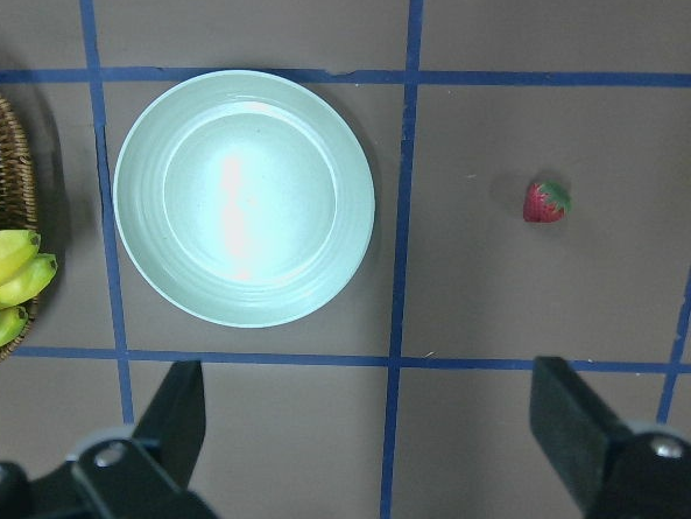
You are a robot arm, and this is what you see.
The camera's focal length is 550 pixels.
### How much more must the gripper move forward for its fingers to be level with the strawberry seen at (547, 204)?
around 24.9 centimetres

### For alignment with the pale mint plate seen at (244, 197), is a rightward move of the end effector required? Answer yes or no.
no

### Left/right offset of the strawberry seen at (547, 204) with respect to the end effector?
14.3 centimetres to the right

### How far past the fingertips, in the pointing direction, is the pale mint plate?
around 27.5 centimetres

